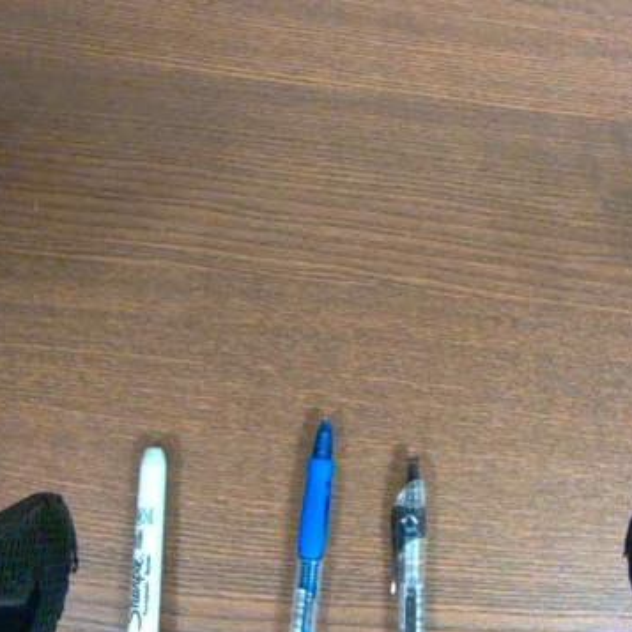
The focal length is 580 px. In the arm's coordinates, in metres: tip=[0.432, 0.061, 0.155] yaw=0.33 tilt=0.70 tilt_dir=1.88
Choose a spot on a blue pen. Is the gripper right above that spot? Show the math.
Blue pen: at (316, 530)
Where the gripper would land: (351, 487)
Offset right in the image ≈ -0.014 m
Offset up in the image ≈ -0.016 m
Image right, in the arm's axes = (cos(yaw), sin(yaw)) = (cos(0.33), sin(0.33)) = (0.946, 0.324)
Image up, in the arm's axes = (-sin(yaw), cos(yaw)) = (-0.324, 0.946)
Move = offset right × image right + offset up × image up = -0.014 × (0.946, 0.324) + (-0.016) × (-0.324, 0.946) = (-0.008, -0.020) m
Goal = tip + move = (0.432, 0.061) + (-0.008, -0.020) = (0.424, 0.041) m
Length of the move = √((-0.008)² + (-0.020)²) = 0.022 m
Lined up (within 0.02 m)? 0.022 ≥ 0.02, so no
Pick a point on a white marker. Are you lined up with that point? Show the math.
White marker: at (149, 549)
Where the gripper would land: (351, 487)
Offset right in the image ≈ -0.083 m
Offset up in the image ≈ -0.026 m
Image right, in the arm's axes = (cos(yaw), sin(yaw)) = (cos(0.33), sin(0.33)) = (0.946, 0.324)
Image up, in the arm's axes = (-sin(yaw), cos(yaw)) = (-0.324, 0.946)
Move = offset right × image right + offset up × image up = -0.083 × (0.946, 0.324) + (-0.026) × (-0.324, 0.946) = (-0.070, -0.051) m
Goal = tip + move = (0.432, 0.061) + (-0.070, -0.051) = (0.362, 0.010) m
Length of the move = √((-0.070)² + (-0.051)²) = 0.087 m
Lined up (within 0.02 m)? 0.087 ≥ 0.02, so no
